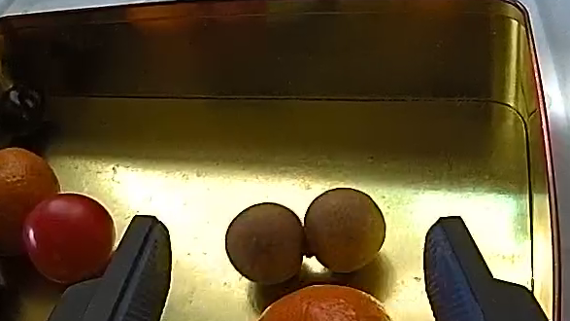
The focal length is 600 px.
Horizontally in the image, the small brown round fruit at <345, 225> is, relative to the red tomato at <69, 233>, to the right.
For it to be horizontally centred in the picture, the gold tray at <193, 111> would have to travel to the right.
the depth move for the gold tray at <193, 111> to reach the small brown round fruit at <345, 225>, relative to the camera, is closer
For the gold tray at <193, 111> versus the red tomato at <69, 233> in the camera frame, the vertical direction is up.
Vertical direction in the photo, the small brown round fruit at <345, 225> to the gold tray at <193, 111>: up.
